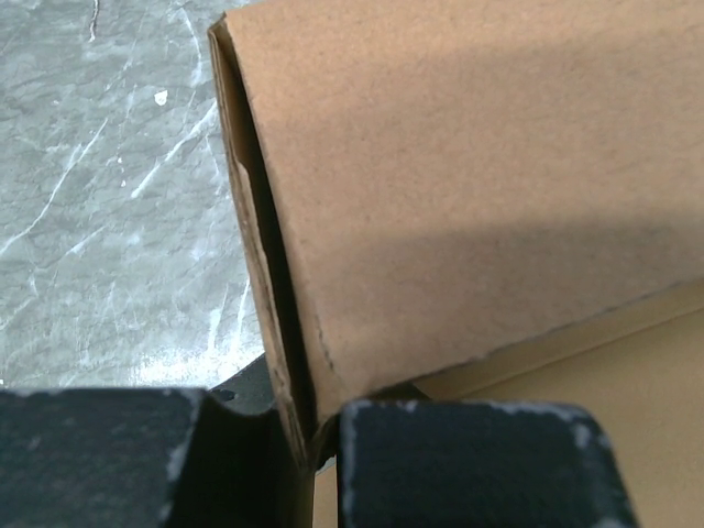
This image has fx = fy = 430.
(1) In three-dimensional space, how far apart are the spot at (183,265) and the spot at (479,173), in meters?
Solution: approx. 0.20 meters
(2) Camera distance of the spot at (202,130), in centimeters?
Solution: approx. 26 centimeters
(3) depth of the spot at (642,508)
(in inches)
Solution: approx. 8 inches
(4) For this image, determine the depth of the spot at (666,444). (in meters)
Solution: approx. 0.20 meters
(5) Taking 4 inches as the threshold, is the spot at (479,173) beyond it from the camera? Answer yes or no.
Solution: no
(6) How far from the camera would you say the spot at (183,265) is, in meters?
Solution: approx. 0.24 meters
